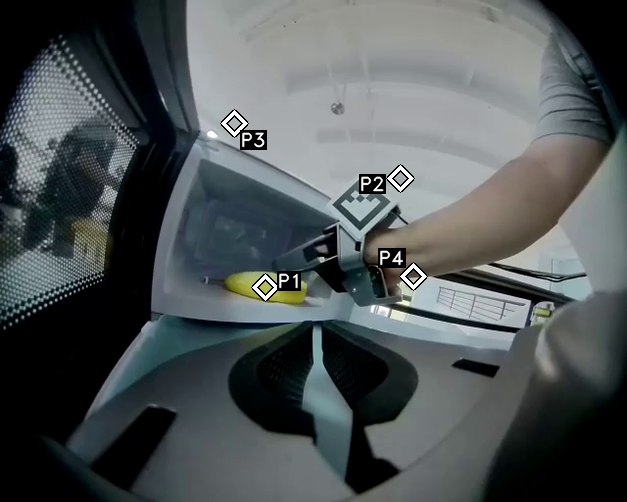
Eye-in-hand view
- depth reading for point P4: 159 mm
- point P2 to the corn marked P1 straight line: 4331 mm
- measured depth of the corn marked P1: 252 mm
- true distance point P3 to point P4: 2407 mm
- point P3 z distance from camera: 1429 mm
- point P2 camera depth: 3333 mm
